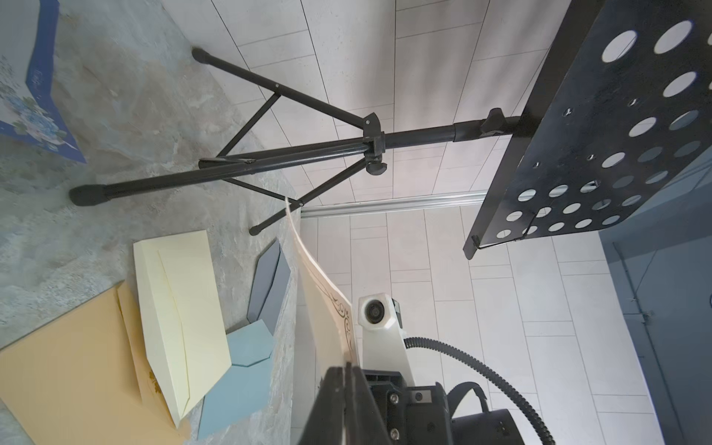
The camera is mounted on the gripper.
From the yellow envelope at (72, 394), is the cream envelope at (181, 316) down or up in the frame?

Up.

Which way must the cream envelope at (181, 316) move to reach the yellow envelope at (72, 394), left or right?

Left.

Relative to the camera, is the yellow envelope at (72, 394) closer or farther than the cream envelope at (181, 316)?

Closer.

